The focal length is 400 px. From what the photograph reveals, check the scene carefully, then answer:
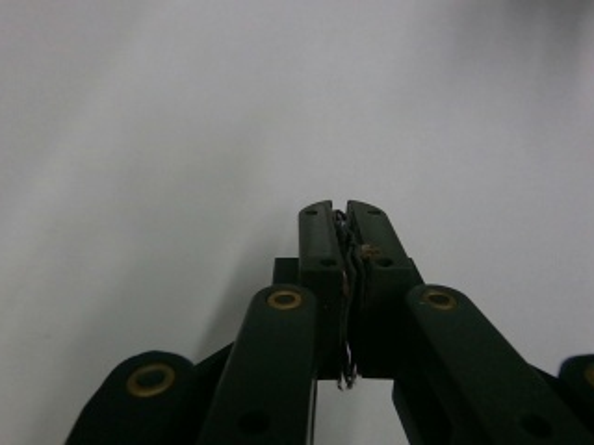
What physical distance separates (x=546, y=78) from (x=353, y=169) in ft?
0.340

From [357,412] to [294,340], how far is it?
6.9 cm

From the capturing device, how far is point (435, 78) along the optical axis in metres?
0.170

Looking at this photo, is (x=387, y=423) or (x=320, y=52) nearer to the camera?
(x=387, y=423)

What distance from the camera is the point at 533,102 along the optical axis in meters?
0.170

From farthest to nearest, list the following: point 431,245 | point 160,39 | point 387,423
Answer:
point 160,39, point 431,245, point 387,423

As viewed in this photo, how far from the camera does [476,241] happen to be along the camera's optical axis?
0.469 feet

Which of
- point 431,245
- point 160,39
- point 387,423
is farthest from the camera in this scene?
point 160,39

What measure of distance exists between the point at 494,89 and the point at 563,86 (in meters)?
0.033

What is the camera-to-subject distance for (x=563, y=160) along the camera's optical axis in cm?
16.0

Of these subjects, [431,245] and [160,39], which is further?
[160,39]

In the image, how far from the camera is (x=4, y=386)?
110 millimetres

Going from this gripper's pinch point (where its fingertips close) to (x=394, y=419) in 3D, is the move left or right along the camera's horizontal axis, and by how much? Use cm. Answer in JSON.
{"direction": "right", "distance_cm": 1.8}

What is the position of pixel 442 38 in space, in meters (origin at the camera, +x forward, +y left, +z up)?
(0.179, -0.065, 0.083)

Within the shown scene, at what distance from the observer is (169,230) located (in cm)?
13.2

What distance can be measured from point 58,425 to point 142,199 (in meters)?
0.069

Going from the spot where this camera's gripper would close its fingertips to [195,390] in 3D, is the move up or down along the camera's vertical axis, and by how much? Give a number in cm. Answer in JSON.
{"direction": "down", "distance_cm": 1.7}

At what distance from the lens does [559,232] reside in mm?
148

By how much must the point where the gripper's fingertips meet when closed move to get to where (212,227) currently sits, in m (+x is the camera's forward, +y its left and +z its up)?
(0.021, 0.039, 0.006)

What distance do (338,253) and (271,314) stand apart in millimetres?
23

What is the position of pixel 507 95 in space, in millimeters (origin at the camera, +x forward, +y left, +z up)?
(170, -90, 54)

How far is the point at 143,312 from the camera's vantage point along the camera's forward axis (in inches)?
4.79

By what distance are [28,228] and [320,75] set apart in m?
0.119

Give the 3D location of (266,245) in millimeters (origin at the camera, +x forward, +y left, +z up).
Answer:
(134, 10, -8)

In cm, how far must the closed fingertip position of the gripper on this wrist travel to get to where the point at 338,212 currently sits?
1.1

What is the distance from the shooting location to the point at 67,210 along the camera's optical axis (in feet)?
0.430

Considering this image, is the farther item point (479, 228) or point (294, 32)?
point (294, 32)
